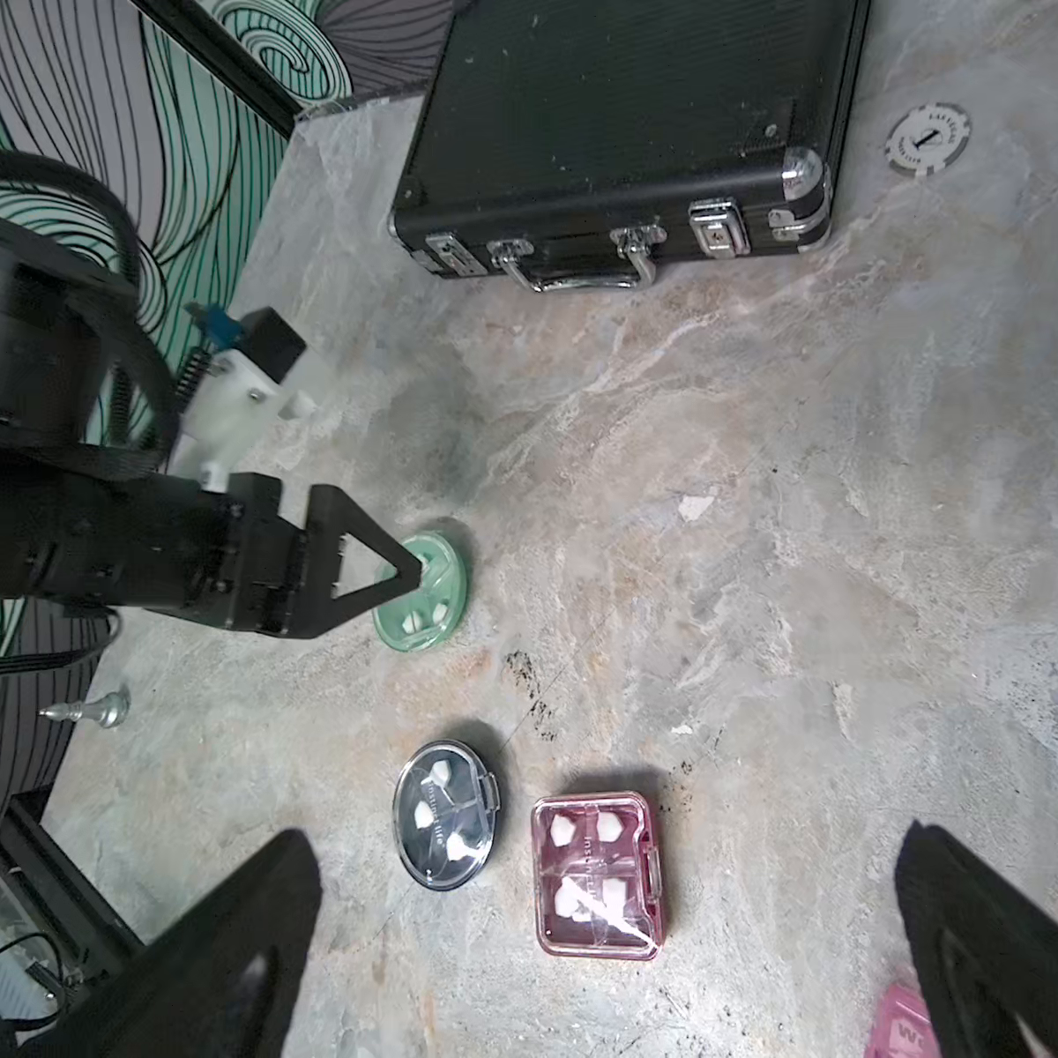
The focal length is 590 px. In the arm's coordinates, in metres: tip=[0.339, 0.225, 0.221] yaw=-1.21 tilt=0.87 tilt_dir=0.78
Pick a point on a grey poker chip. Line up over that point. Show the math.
Grey poker chip: at (925, 138)
Going straight down, the gripper lands at: (790, 778)
Gap right in the picture: about 0.100 m
Gap up in the picture: about 0.312 m
Picture right, in the arm's axes = (cos(yaw), sin(yaw)) = (cos(-1.21), sin(-1.21)) = (0.353, -0.936)
Picture up, in the arm's axes = (-sin(yaw), cos(yaw)) = (0.936, 0.353)
Move = gap right * picture right + gap up * picture up = 0.100 * (0.353, -0.936) + 0.312 * (0.936, 0.353) = (0.327, 0.017) m
Goal = tip + move = (0.339, 0.225) + (0.327, 0.017) = (0.666, 0.242) m
Distance to move = sqrt(0.327^2 + 0.017^2) = 0.327 m
Already lined up (within 0.02 m)? 0.327 >= 0.02, so no
